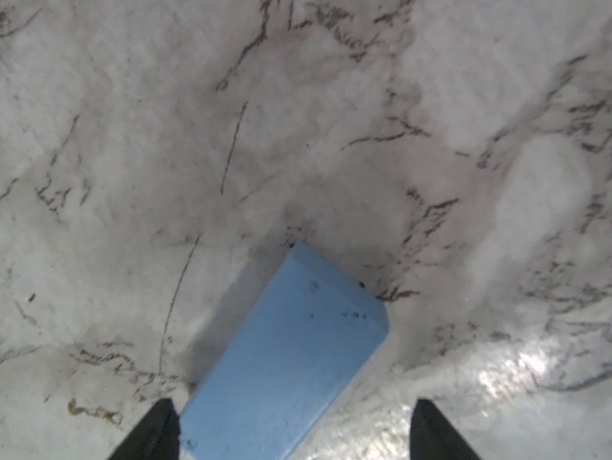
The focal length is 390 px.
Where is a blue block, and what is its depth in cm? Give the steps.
Location: (314, 329)
Edge pixels: (234, 340), (325, 409)
Size in the image = √((325 − 234)² + (409 − 340)²) = 114 px
Real size ≈ 2.8 cm
Distance from the camera = focal length × real size / size in the image = 390 × 2.8 / 114 = 9.6 cm
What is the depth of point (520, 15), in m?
0.090
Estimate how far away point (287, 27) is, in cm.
9.8
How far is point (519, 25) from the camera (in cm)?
9.0
